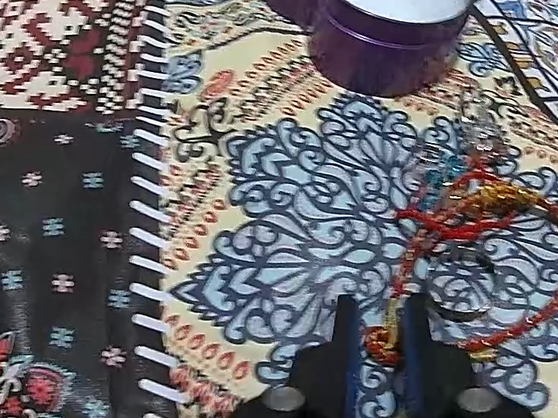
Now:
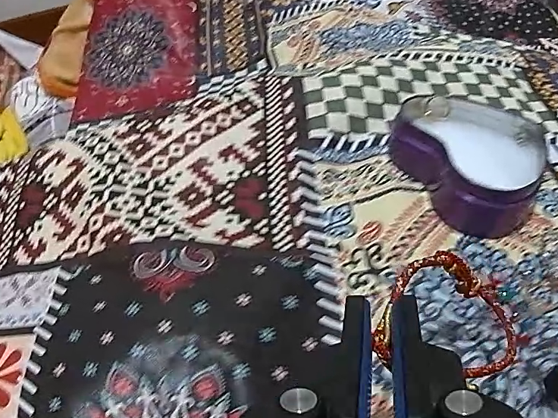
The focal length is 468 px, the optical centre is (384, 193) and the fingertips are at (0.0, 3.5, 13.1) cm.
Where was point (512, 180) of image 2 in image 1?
[420, 13]
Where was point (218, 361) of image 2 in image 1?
out of view
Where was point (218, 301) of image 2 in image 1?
[3, 183]
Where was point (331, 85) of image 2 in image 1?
out of view
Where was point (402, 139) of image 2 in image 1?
out of view
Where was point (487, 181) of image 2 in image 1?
[381, 11]
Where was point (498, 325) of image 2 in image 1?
[381, 222]
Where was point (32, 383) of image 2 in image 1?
out of view
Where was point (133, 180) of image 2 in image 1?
out of view
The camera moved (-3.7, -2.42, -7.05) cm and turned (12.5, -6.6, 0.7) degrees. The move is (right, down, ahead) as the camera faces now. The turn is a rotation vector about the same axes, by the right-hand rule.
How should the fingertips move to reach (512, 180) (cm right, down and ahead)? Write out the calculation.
Match in image 1: (420, 13)
Lens distortion: too large to triangulate
Estimated depth ≈ 26.1 cm
Right of the camera ≈ 7.4 cm
Down from the camera ≈ -0.7 cm
From the fingertips = (right, down, depth) − fingertips = (7.4, -0.7, 26.1) − (0.0, 3.5, 13.1) = (7.4, -4.2, 13.0) cm
Would closing now pinch that exact spot? no
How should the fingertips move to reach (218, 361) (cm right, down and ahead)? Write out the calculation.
Match in image 1: out of view, so can't triangulate
Estimated depth ≈ 17.7 cm
Right of the camera ≈ -6.9 cm
Down from the camera ≈ 7.0 cm
From the fingertips = (right, down, depth) − fingertips = (-6.9, 7.0, 17.7) − (0.0, 3.5, 13.1) = (-6.9, 3.5, 4.6) cm
Would closing now pinch that exact spot? no
